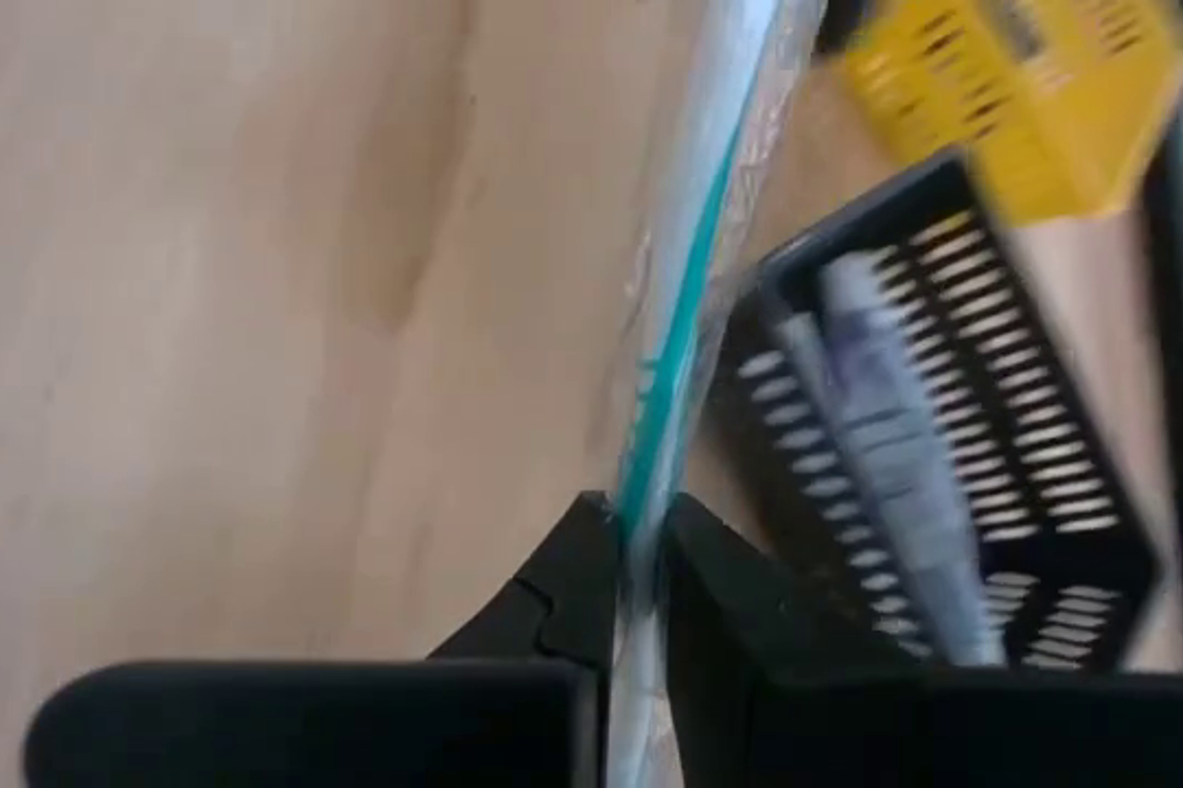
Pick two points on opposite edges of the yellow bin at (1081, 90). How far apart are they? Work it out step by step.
True size ~ 12.4 cm
Opposite edges: (866, 111), (1170, 111)
Apparent size = 1170 - 866 = 304 px
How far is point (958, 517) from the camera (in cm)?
21.7
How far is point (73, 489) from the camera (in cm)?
13.1
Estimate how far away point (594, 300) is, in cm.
19.9
